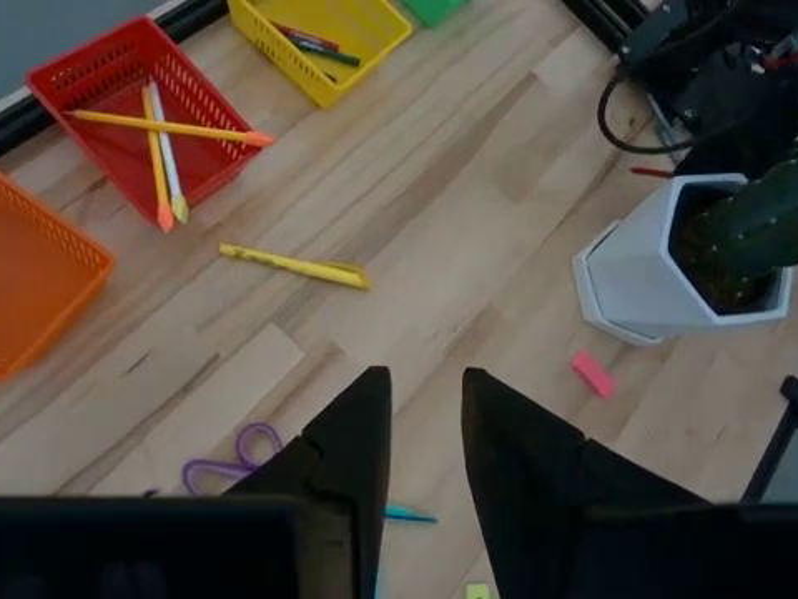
(1) Once the picture is rotated 180 degrees, which would have the smaller top-origin y pixel value, the yellow pen located at (339, 273) or the yellow pencil located at (251, 138)?
a: the yellow pencil b: the yellow pen
Solution: b
(2) Once the picture is rotated 180 degrees, which would have the smaller top-origin y pixel value, the yellow pencil located at (251, 138) or the yellow pen located at (339, 273)?
a: the yellow pen b: the yellow pencil
Solution: a
(3) Which half of the photo could you skip when looking for the yellow pencil located at (251, 138), right or left?
a: left b: right
Solution: b
